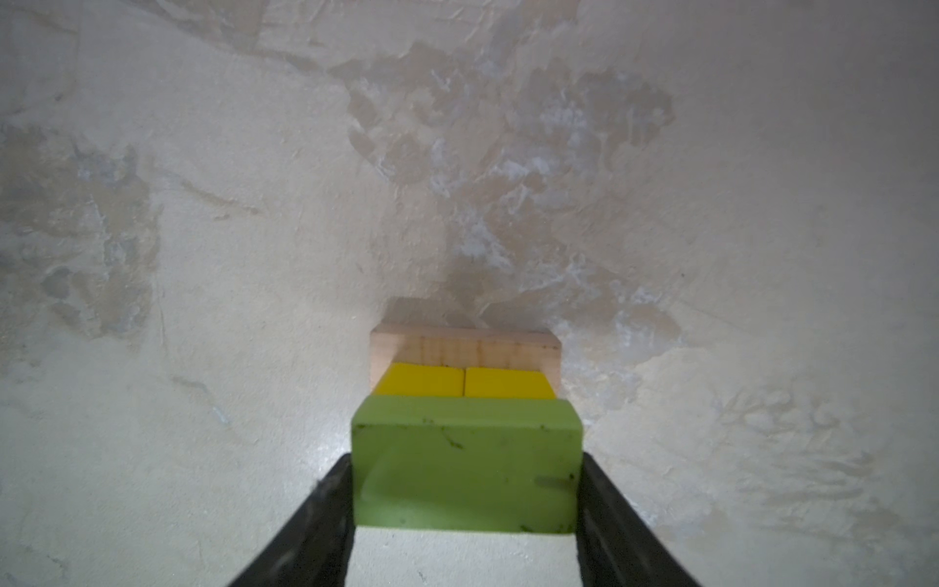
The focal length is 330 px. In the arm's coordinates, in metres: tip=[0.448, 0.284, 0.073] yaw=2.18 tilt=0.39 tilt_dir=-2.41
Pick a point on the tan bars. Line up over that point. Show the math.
Tan bars: pixel (465, 347)
Going straight down, the gripper lands at: (460, 478)
Offset right in the picture ≈ 0.001 m
Offset up in the picture ≈ 0.025 m
Picture right, in the arm's axes = (cos(yaw), sin(yaw)) = (cos(2.18), sin(2.18)) = (-0.572, 0.820)
Picture up, in the arm's axes = (-sin(yaw), cos(yaw)) = (-0.820, -0.572)
Move = offset right × picture right + offset up × picture up = 0.001 × (-0.572, 0.820) + 0.025 × (-0.820, -0.572) = (-0.021, -0.013) m
Goal = tip + move = (0.448, 0.284) + (-0.021, -0.013) = (0.427, 0.271) m
Distance to move = √((-0.021)² + (-0.013)²) = 0.025 m
Lined up before the move (within 0.02 m)? 0.025 ≥ 0.02, so no
